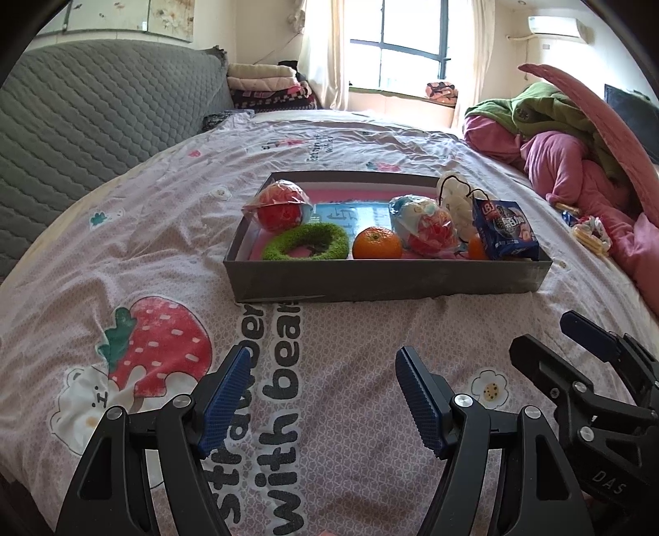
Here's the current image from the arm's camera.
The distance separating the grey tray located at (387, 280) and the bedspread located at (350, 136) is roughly 642 mm.
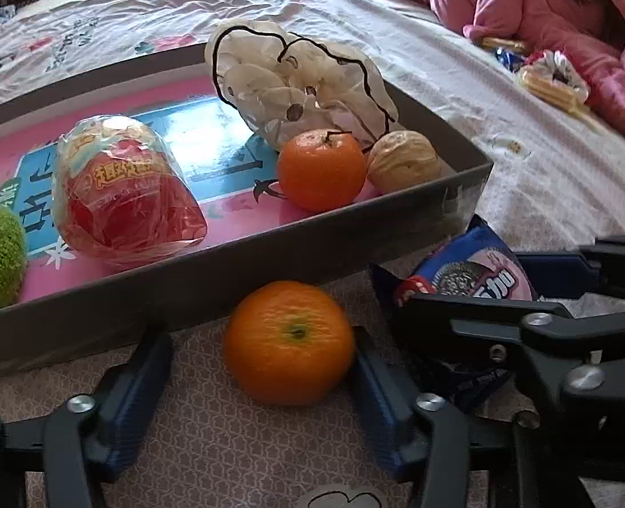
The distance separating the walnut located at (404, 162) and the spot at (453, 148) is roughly 40 mm.
